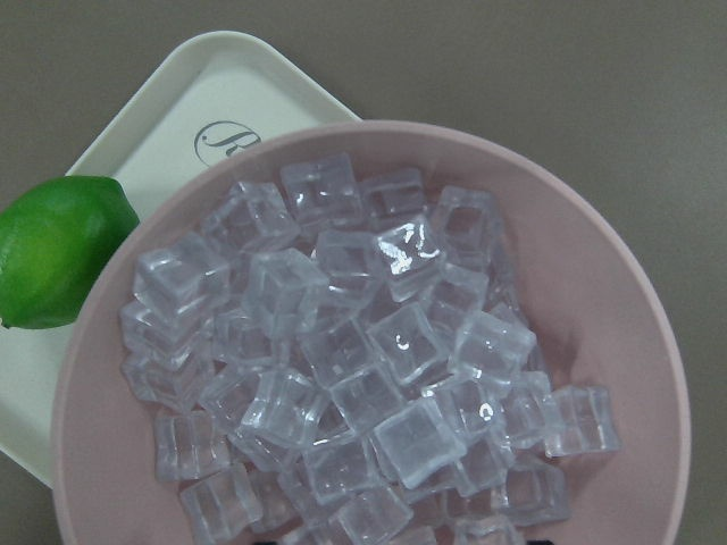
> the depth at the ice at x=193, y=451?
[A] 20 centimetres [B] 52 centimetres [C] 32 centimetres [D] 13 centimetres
A
